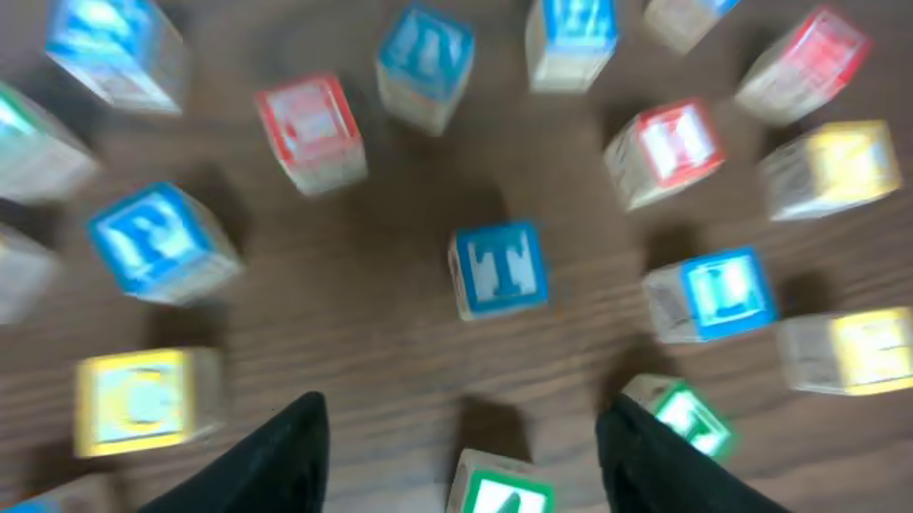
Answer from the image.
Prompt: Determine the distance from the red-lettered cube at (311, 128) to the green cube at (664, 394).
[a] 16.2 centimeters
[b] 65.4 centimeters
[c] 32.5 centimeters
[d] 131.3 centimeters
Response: [a] 16.2 centimeters

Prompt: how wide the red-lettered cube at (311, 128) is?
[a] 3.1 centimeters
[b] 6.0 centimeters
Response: [a] 3.1 centimeters

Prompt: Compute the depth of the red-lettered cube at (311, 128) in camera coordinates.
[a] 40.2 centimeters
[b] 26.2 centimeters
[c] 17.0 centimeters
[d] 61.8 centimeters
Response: [c] 17.0 centimeters

